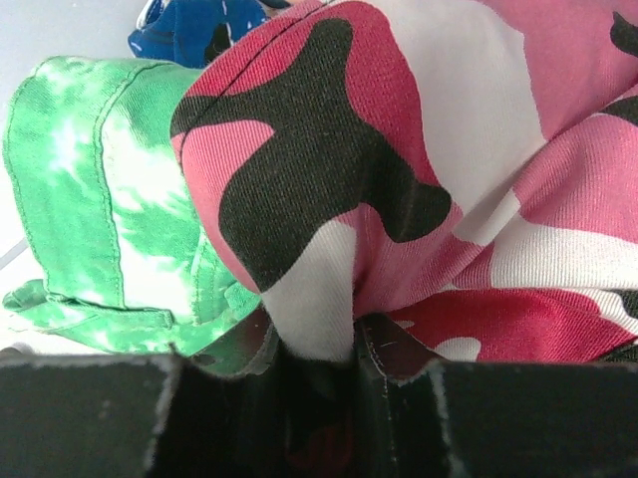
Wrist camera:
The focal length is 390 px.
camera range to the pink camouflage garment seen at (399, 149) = 0.091 meters
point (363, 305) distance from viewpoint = 0.105 meters
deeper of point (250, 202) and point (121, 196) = point (121, 196)
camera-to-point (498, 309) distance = 0.123 meters
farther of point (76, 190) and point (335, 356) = point (76, 190)
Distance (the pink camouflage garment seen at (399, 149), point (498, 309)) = 0.065 meters
